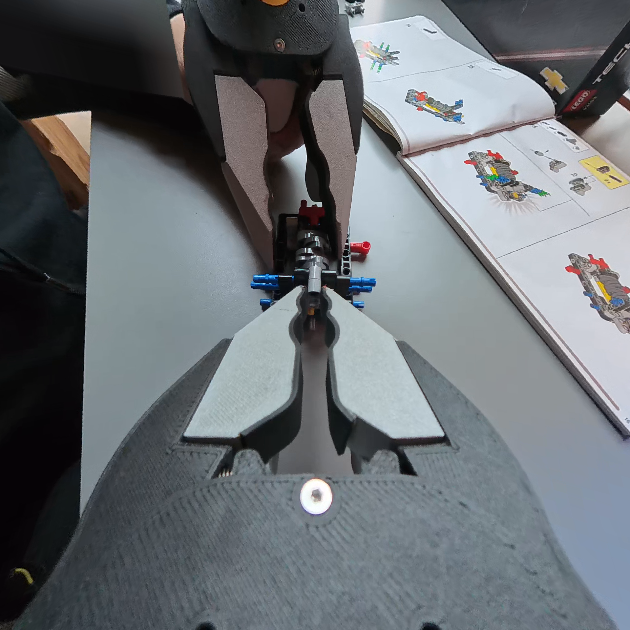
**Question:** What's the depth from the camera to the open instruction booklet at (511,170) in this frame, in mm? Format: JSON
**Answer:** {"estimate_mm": 249}

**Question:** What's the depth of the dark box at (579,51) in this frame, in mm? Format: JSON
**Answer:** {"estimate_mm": 259}

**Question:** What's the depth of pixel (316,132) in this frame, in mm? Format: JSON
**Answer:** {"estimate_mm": 156}

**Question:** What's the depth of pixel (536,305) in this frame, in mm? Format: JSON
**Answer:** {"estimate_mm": 191}

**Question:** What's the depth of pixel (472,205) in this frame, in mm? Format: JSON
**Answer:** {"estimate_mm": 229}

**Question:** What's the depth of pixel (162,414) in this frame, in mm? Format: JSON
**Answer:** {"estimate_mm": 69}

